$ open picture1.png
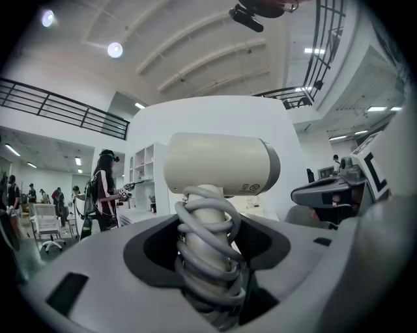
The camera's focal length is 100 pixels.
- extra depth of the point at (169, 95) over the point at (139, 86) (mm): 1361
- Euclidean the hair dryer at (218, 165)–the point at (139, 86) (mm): 5716
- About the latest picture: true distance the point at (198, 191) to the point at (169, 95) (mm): 6275
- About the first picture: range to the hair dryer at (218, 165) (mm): 79
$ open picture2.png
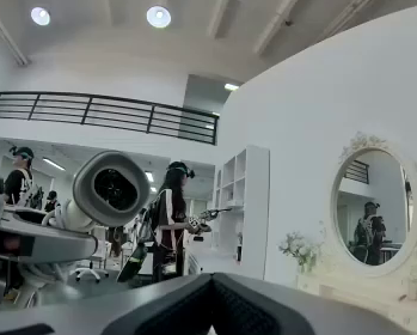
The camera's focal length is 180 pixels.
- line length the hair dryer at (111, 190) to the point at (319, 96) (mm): 1502
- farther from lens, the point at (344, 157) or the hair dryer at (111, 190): point at (344, 157)
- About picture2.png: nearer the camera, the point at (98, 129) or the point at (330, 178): point at (330, 178)
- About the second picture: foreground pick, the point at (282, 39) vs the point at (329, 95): point at (329, 95)
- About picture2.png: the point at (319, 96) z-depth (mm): 1197
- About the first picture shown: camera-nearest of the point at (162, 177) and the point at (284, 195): point at (284, 195)
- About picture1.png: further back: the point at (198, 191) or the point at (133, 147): point at (133, 147)
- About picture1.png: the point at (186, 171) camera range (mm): 79
